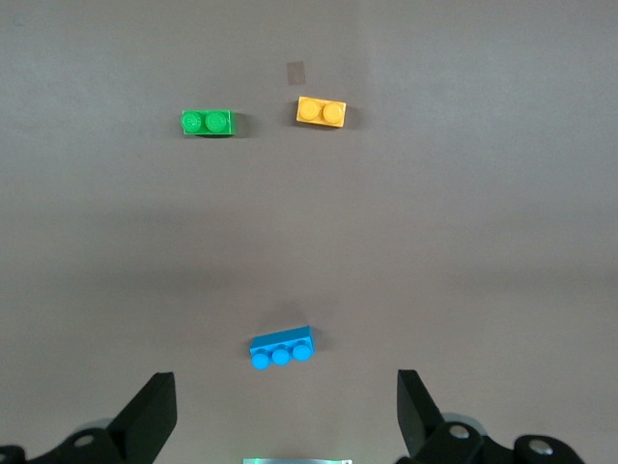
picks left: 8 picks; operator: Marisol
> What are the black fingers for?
Gripping and picking things up
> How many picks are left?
8 picks
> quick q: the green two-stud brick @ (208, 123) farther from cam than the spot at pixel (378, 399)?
Nope
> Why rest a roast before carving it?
Resting lets the juices settle so the meat stays moist when it's cut.
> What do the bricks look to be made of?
They look like they're made of shiny plastic.
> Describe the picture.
A green, a yellow and a blue toy brick lie spread out on a plain grey surface, with two black gripper fingers at the bottom corners.
